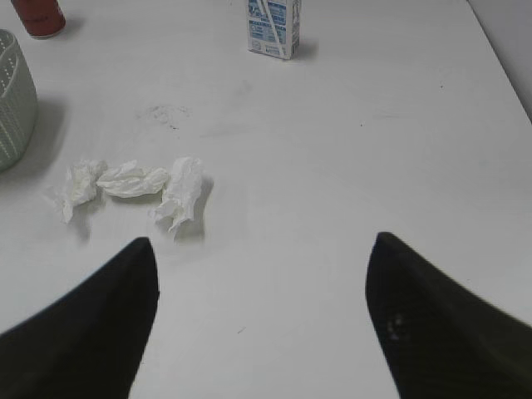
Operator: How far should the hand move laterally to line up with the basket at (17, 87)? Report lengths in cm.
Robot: 24.6 cm left, approximately.
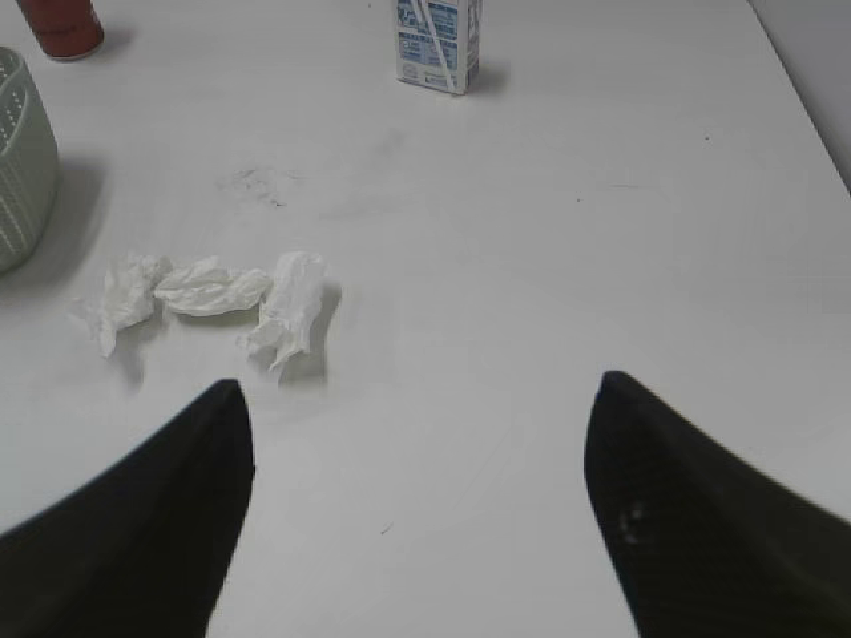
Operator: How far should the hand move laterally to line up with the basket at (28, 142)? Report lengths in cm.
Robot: 24.8 cm left, approximately.
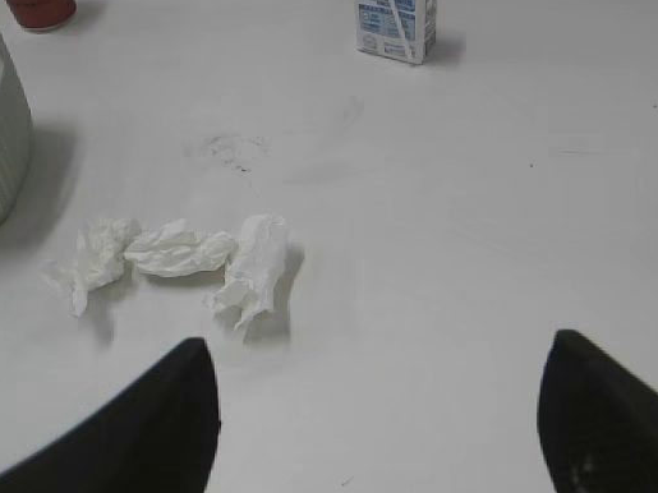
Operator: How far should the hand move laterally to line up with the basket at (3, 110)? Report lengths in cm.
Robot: 24.7 cm left, approximately.
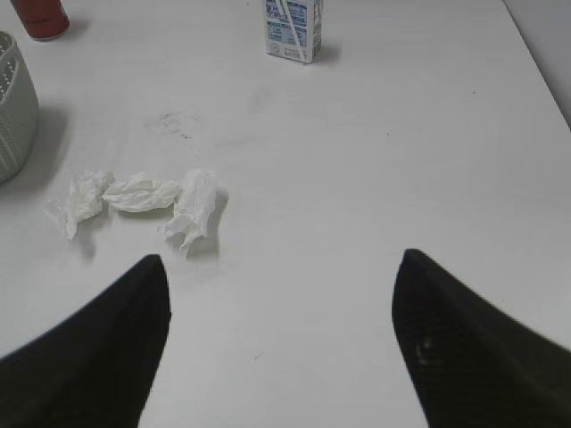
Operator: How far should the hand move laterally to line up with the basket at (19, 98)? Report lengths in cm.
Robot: 24.8 cm left, approximately.
